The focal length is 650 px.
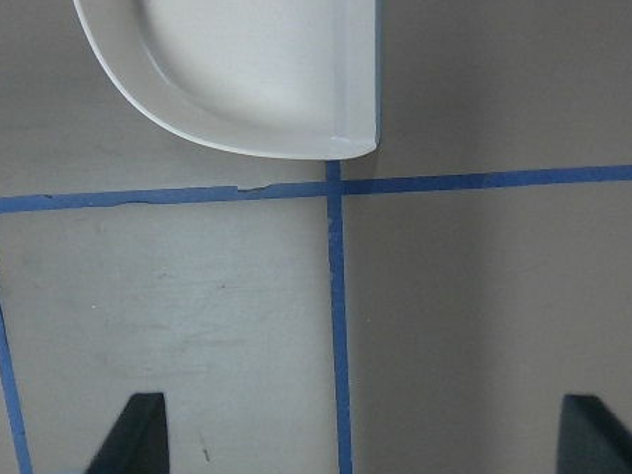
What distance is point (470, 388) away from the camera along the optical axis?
17.51 inches

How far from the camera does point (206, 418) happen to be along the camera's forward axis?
449mm

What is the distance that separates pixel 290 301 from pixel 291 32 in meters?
0.173

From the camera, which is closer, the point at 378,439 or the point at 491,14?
the point at 491,14

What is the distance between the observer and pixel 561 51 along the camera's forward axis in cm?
41.6

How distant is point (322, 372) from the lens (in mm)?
444

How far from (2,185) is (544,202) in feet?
1.168

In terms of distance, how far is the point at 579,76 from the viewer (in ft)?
1.372

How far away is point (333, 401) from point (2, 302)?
23.6cm

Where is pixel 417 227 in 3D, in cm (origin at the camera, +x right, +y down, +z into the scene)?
(6.7, -0.6, 42.9)

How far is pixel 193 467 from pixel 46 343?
5.29 inches

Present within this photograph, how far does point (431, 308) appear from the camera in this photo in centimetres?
43.7

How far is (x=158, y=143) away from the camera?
0.423 m

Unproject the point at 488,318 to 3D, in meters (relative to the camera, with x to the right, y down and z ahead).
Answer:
(0.117, 0.055, 0.438)

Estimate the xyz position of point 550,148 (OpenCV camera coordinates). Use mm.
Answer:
(152, -57, 424)

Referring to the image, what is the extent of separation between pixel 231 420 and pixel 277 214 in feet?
0.488

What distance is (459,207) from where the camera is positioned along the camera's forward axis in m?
0.428

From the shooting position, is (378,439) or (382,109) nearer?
(382,109)

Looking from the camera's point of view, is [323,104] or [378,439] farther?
[378,439]

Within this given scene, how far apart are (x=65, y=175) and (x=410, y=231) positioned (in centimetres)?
23.0

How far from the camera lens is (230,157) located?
425 mm
